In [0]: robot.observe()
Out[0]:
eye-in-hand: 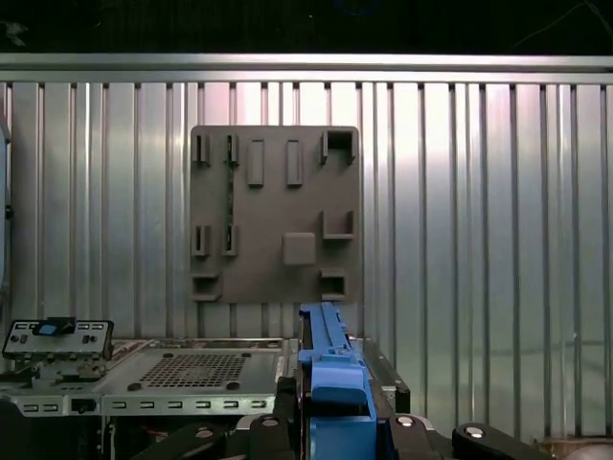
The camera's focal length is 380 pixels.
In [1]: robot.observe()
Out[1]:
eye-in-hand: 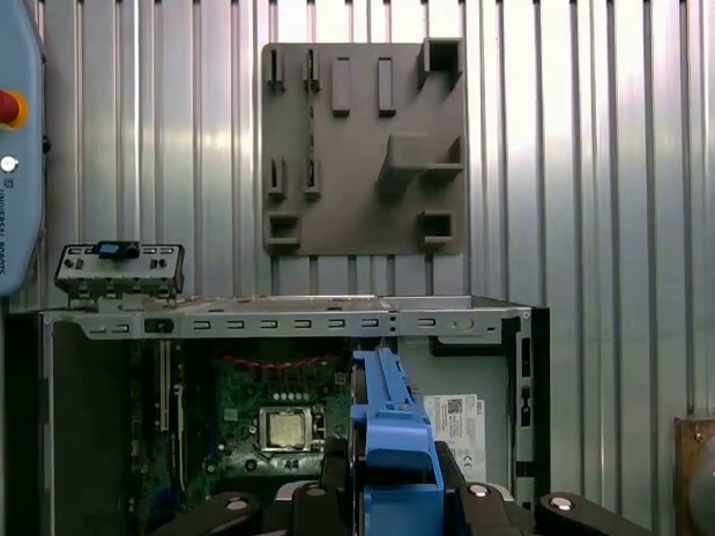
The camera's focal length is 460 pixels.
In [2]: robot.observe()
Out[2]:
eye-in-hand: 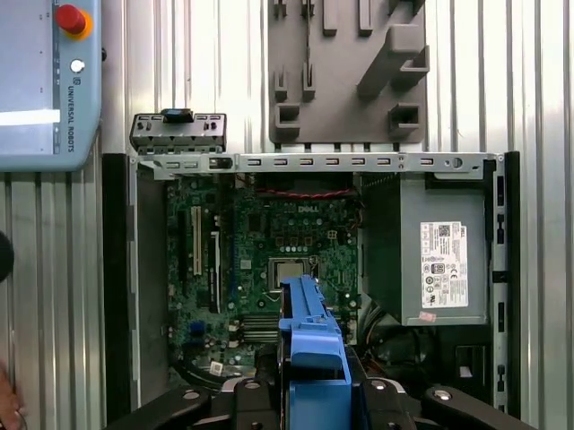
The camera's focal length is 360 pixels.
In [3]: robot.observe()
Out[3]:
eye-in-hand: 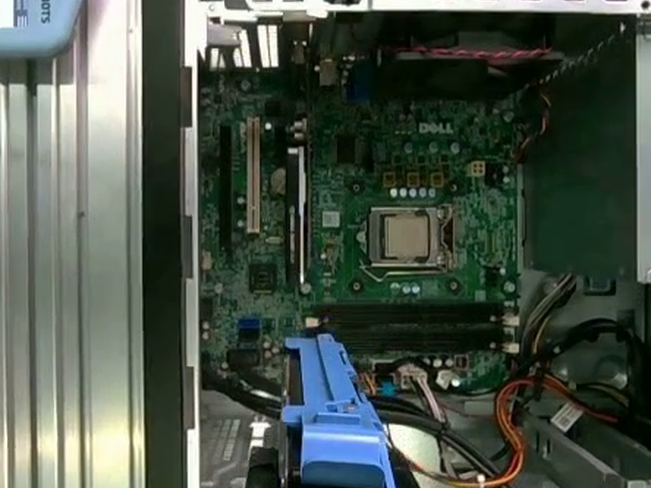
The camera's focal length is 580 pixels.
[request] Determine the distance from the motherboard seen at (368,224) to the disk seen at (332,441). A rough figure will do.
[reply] Roughly 33 centimeters in a straight line.
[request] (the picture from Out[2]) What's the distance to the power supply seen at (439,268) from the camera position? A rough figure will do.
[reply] Close to 32 centimeters.
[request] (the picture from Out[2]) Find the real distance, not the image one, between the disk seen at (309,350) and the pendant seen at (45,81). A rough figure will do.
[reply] approx 48 centimeters
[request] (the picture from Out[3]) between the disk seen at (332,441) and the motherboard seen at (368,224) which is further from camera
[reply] I think the motherboard.
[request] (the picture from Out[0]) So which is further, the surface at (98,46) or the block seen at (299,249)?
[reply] That would be the surface at (98,46).
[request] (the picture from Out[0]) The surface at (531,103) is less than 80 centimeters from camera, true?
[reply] yes
